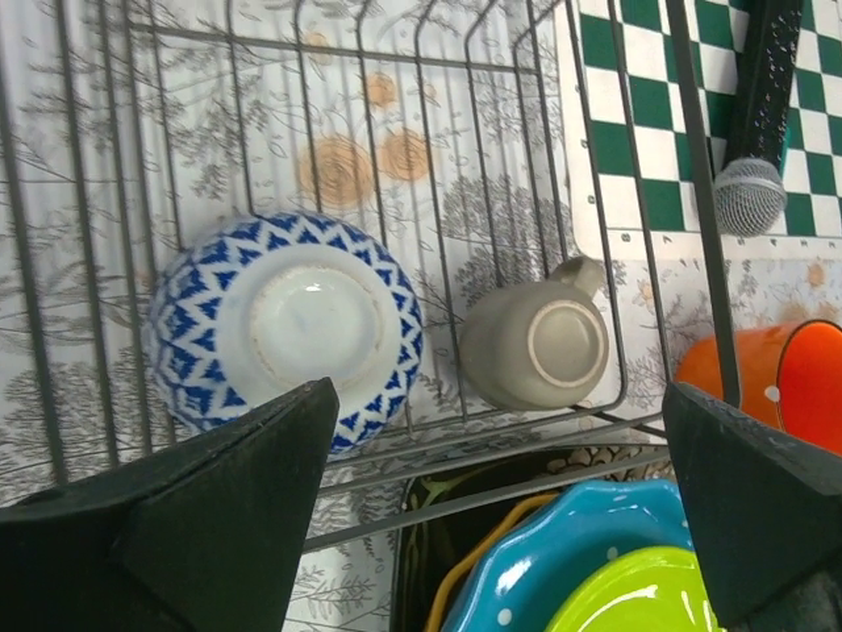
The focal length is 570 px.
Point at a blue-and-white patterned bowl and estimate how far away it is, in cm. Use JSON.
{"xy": [284, 303], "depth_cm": 20.2}
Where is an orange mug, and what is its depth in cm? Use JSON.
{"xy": [804, 374], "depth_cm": 37.7}
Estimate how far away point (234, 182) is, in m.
0.28
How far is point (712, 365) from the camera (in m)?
0.36
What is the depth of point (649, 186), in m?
0.39
